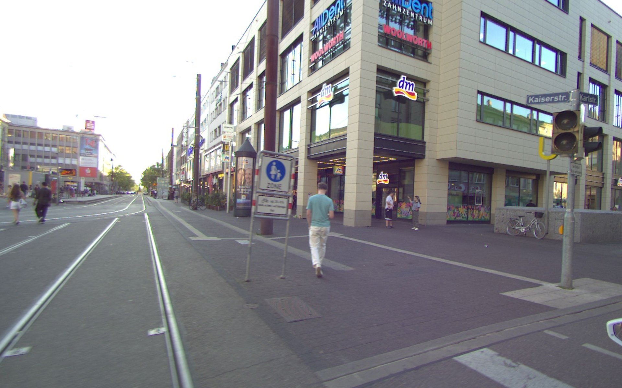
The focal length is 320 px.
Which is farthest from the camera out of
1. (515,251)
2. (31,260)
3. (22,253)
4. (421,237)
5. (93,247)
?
(421,237)

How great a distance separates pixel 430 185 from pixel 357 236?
807 cm

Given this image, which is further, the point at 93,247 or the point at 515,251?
the point at 515,251

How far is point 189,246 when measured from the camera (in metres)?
8.82

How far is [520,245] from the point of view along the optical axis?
40.7ft

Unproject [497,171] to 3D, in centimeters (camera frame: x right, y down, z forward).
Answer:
(1250, -162, 2162)

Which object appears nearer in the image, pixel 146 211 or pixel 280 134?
pixel 146 211

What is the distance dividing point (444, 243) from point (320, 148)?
10.1 metres

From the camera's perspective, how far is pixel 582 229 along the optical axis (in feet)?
44.3

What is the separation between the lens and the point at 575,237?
13245mm

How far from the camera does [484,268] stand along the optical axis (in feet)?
24.9

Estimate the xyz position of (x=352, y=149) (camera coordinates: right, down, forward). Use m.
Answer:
(2.00, -2.25, 16.03)

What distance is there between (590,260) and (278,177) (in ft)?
32.7

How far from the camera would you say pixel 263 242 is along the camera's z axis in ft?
34.7

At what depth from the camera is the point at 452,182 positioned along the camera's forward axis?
2159 inches

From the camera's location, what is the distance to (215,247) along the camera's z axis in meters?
8.93

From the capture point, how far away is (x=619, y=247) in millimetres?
12128

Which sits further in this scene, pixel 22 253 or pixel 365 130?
pixel 365 130

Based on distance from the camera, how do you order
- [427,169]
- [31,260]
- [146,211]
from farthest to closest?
[146,211] > [427,169] > [31,260]

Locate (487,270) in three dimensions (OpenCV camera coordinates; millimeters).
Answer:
(3933, 1619, 7223)

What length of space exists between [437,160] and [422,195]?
220 centimetres

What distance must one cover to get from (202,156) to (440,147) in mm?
42921

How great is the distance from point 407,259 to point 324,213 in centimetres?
334
